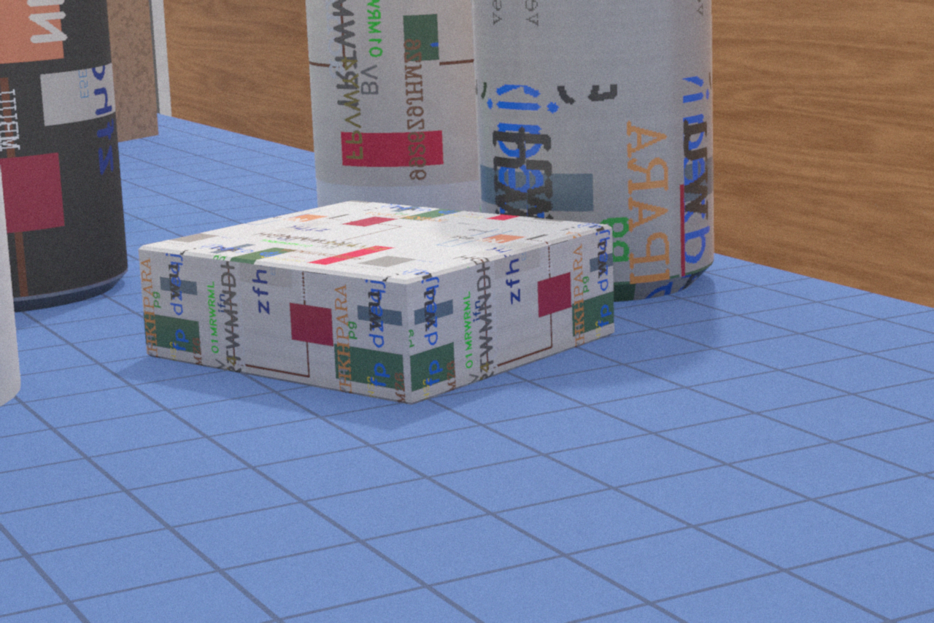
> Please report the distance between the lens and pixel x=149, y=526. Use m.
0.33
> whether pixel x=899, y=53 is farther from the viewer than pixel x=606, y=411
Yes.
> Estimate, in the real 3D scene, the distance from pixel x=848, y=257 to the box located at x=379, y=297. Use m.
0.56
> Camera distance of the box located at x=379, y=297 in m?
0.40
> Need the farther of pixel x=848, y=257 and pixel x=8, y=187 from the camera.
pixel x=848, y=257
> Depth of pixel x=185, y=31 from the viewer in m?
1.75
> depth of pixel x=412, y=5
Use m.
0.60
